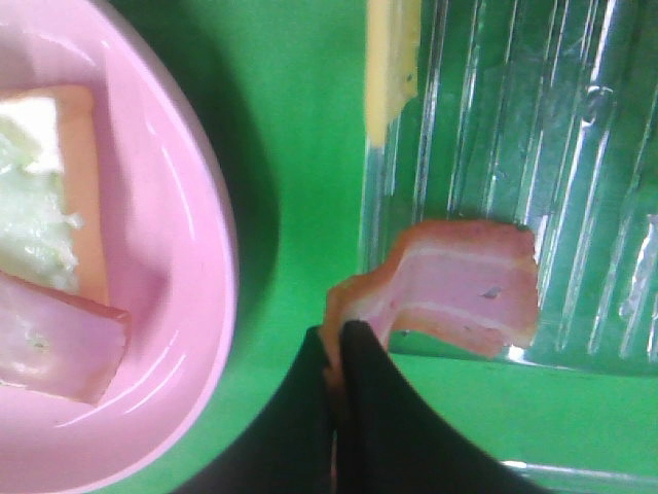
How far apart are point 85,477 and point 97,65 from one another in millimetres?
150

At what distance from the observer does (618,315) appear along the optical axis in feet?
0.596

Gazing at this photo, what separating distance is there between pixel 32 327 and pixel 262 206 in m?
0.083

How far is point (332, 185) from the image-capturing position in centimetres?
17.5

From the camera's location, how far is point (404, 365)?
19.7 centimetres

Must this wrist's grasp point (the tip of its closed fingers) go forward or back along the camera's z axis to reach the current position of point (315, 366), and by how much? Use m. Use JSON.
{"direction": "back", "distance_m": 0.024}

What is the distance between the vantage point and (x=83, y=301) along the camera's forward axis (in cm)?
16.7

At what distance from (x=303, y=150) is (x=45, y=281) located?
0.301 feet

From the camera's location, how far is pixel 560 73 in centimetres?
15.6

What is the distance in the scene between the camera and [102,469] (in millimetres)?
195

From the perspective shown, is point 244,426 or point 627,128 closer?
point 627,128

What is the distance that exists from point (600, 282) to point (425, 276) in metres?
0.061

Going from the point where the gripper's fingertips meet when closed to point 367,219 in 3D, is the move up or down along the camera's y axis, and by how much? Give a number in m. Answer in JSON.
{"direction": "up", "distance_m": 0.034}

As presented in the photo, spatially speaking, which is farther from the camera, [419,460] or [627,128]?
[627,128]

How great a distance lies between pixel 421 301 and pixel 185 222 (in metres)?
0.085

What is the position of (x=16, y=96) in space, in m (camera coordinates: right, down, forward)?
(-0.090, -0.038, 0.151)

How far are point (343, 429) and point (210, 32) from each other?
0.409 ft

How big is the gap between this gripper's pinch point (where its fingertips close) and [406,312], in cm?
6.5

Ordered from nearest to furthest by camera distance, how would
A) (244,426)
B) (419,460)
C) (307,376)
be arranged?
(419,460) → (307,376) → (244,426)

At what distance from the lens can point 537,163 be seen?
0.544ft

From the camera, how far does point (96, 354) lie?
0.569 ft

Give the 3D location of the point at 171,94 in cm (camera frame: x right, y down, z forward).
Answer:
(-4.2, -3.5, 13.7)

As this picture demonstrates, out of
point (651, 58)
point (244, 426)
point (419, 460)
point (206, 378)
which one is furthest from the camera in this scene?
point (244, 426)

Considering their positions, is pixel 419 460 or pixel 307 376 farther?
pixel 307 376

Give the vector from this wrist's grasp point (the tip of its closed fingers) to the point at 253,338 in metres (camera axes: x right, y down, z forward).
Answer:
(-0.029, 0.011, 0.079)

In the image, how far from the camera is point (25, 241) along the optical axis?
0.159 m

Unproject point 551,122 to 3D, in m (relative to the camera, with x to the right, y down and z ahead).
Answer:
(0.069, -0.033, 0.161)
